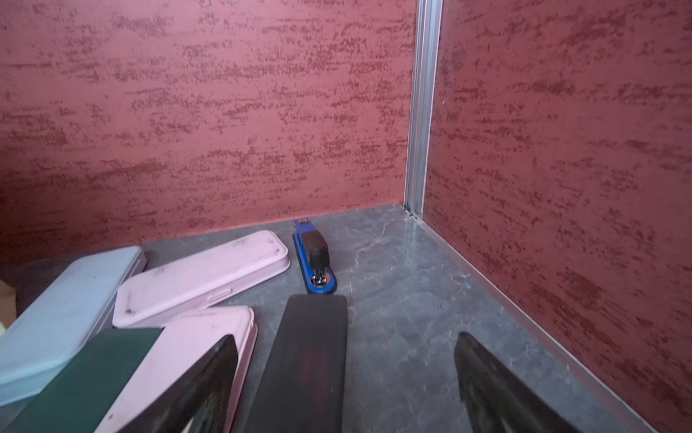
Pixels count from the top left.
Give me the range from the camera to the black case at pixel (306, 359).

0.216 meters

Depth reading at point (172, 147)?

0.426 meters

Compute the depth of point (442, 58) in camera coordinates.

0.439 meters

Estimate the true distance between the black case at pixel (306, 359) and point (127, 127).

0.449 meters

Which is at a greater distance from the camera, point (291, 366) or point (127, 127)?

Point (127, 127)

